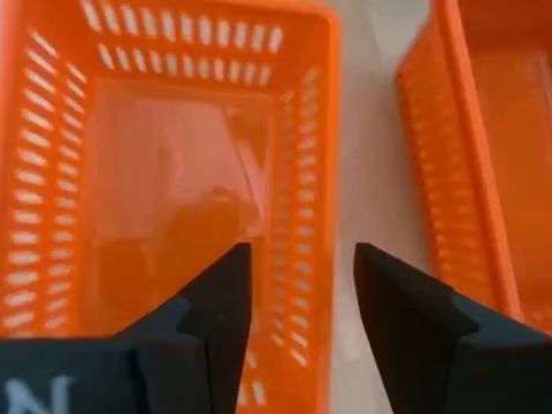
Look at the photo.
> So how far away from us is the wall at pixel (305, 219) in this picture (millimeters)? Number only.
161
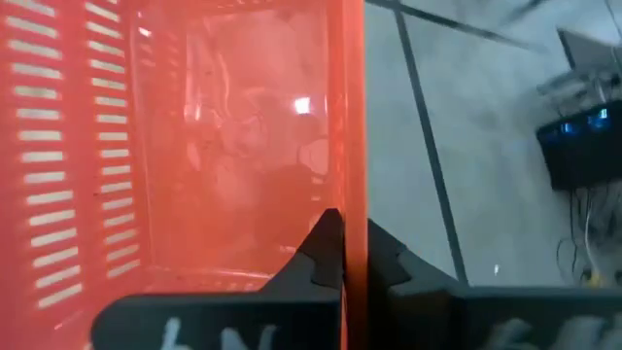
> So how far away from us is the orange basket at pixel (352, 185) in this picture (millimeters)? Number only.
78
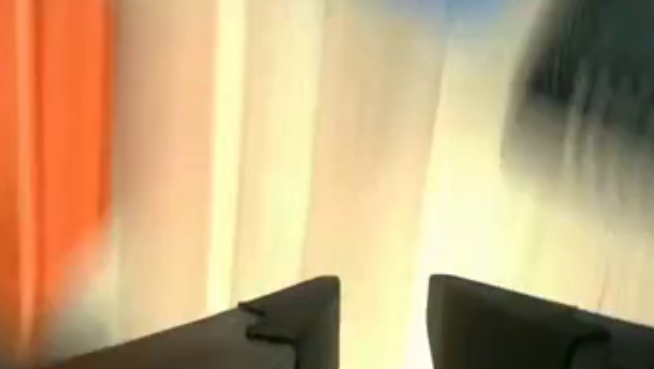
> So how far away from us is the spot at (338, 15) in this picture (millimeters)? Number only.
200
